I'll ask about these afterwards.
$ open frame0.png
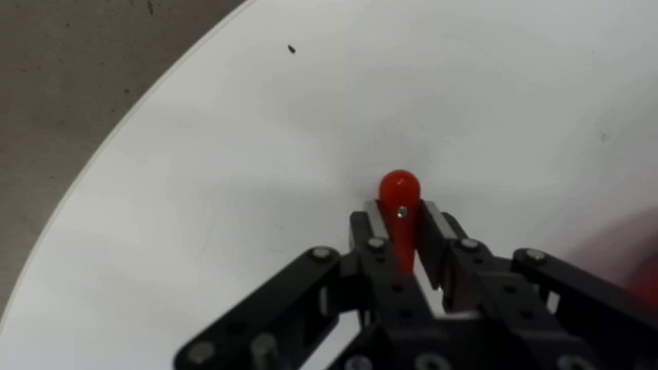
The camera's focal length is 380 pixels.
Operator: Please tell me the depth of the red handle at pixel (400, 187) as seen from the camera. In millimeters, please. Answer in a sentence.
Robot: The camera depth at the red handle at pixel (400, 187) is 161 mm.
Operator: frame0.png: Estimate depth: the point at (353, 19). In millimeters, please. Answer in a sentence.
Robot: The distance between the lens and the point at (353, 19) is 166 mm.
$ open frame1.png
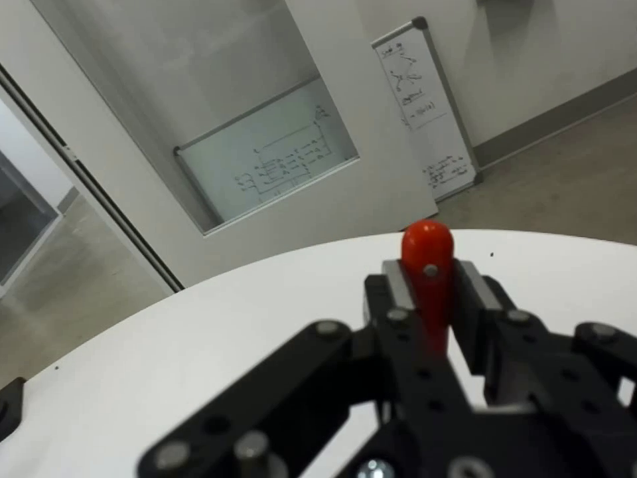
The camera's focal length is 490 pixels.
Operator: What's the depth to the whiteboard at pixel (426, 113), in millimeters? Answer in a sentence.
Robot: The range from the camera to the whiteboard at pixel (426, 113) is 1659 mm.
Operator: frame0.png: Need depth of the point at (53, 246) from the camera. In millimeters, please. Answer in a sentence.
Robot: From the look of it, the point at (53, 246) is 191 mm from the camera.
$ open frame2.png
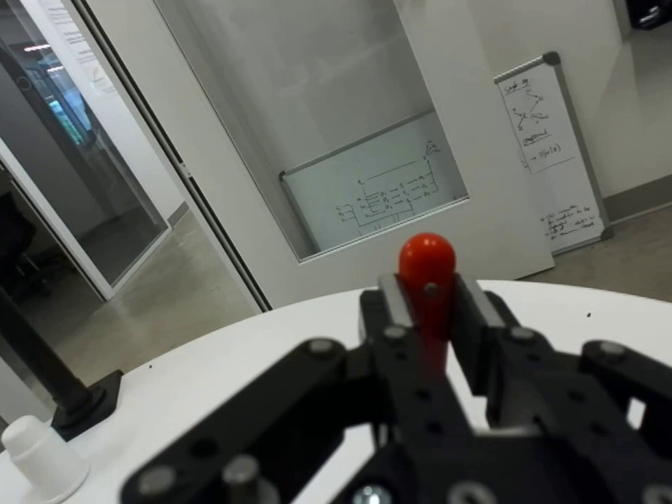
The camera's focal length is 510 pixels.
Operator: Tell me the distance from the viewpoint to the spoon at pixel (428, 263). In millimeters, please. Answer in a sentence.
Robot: The estimated depth of the spoon at pixel (428, 263) from the camera is 157 mm.
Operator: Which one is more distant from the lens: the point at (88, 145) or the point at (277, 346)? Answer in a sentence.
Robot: In this photo, of the point at (88, 145) and the point at (277, 346), the more distant one is the point at (88, 145).
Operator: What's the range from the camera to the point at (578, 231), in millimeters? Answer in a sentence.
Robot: Relative to the camera, the point at (578, 231) sits at a depth of 1707 mm.
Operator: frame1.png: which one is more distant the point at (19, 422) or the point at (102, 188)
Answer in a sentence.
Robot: For the point at (19, 422) versus the point at (102, 188), the deeper object is the point at (102, 188).
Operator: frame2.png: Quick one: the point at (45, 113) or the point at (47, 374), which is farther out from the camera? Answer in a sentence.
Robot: From the camera's viewpoint, the farther of the point at (47, 374) and the point at (45, 113) is the point at (45, 113).
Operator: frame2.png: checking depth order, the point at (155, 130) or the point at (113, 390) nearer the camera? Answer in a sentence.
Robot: Of the point at (155, 130) and the point at (113, 390), the lower depth value goes to the point at (113, 390).
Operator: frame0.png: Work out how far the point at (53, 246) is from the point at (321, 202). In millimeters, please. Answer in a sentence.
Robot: The point at (53, 246) and the point at (321, 202) sit about 138 mm from each other.
